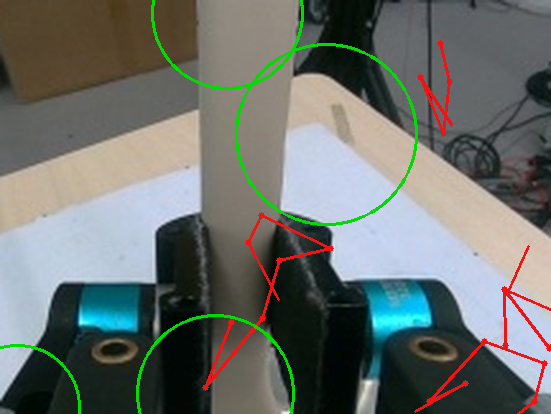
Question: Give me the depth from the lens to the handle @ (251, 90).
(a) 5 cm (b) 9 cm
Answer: (b) 9 cm

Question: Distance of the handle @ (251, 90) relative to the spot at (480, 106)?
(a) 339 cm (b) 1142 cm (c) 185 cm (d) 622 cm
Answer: (c) 185 cm

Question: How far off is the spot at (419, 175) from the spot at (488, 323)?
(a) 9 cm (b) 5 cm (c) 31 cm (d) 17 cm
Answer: (d) 17 cm

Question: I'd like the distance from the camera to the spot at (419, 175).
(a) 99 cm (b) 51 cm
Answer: (b) 51 cm

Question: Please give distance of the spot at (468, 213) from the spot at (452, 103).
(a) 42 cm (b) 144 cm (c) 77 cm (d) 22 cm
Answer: (b) 144 cm

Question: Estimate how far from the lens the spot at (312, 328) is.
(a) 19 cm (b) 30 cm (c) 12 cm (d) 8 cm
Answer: (d) 8 cm

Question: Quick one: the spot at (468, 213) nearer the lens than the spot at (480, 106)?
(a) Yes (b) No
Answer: (a) Yes

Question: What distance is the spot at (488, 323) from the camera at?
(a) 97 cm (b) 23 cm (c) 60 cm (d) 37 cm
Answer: (d) 37 cm

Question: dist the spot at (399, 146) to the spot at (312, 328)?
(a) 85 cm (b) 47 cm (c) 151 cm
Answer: (b) 47 cm

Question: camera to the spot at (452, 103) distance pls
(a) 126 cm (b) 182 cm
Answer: (b) 182 cm

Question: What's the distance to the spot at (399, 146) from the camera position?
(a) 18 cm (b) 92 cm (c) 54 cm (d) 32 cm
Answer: (c) 54 cm

